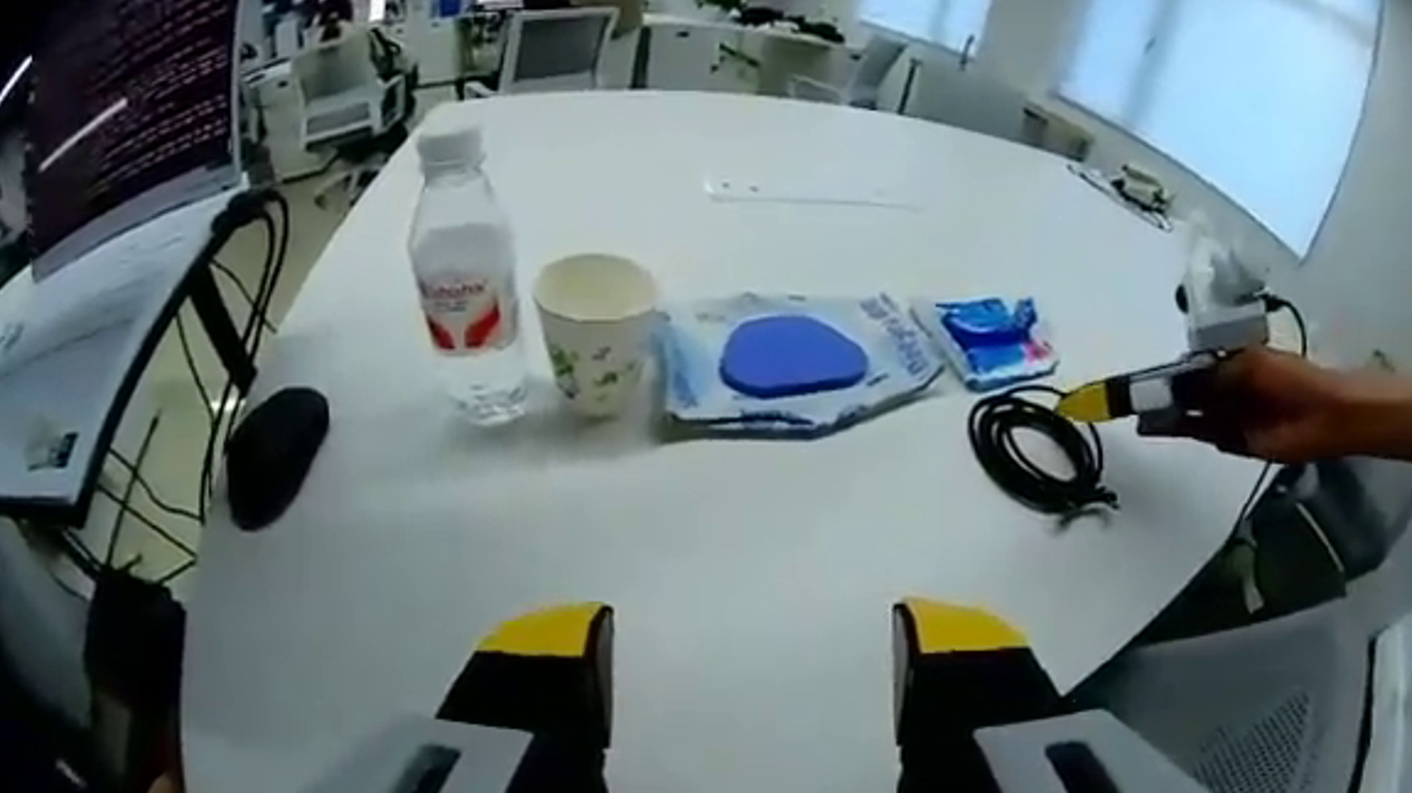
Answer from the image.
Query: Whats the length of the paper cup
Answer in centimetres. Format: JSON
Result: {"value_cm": 9.5}
